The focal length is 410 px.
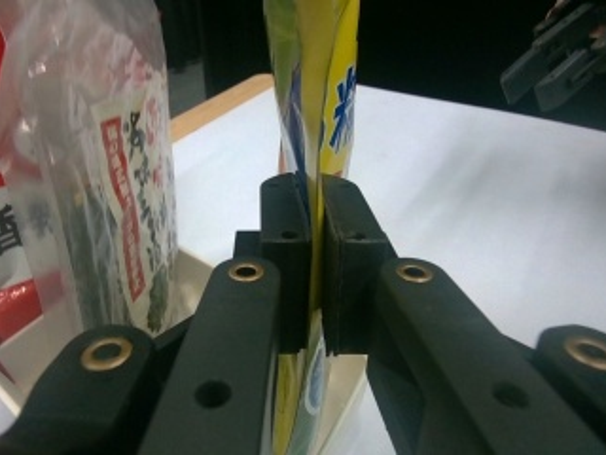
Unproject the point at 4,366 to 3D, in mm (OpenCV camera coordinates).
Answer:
(-172, 81, 225)

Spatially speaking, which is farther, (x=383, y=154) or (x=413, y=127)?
(x=413, y=127)

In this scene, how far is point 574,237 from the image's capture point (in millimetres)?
390

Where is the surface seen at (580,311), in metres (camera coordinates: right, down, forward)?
(0.210, 0.064, 0.323)

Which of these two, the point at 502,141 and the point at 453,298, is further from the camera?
the point at 502,141

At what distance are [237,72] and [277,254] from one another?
1.53m

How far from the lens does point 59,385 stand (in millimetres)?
52

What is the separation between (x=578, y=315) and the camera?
1.051ft

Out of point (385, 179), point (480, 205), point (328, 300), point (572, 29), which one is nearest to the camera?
point (328, 300)

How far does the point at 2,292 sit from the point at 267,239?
8.54 inches

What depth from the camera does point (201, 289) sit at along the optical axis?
30.9 centimetres

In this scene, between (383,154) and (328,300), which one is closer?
(328,300)

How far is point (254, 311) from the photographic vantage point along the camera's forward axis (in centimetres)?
6.6

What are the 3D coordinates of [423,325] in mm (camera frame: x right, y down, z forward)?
(18, 15, 62)

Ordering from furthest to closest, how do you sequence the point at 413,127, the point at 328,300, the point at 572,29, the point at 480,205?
the point at 413,127, the point at 480,205, the point at 572,29, the point at 328,300

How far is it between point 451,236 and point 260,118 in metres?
0.33

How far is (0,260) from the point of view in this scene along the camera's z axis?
219mm

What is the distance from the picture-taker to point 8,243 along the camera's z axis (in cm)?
22.3

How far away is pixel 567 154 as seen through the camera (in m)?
0.51

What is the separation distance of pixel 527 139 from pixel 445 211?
0.21 meters

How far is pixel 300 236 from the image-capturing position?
0.282 feet

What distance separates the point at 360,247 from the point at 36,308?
0.777 ft

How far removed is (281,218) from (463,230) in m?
0.34
